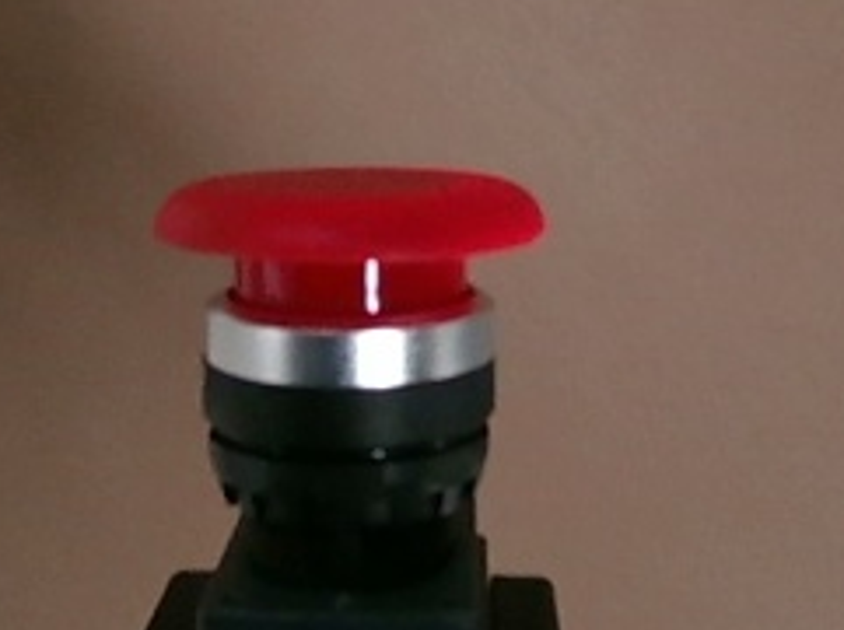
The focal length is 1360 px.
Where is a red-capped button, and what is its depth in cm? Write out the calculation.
Pixel: (334, 246)
Edges: (180, 248), (516, 248)
Size in the image = 516 - 180 = 336 px
Actual size ~ 3.2 cm
Distance from the camera = focal length * actual size / size in the image = 1360 * 3.2 / 336 = 13.0 cm
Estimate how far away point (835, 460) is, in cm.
47.9
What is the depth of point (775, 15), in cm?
45.1
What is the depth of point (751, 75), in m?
0.454
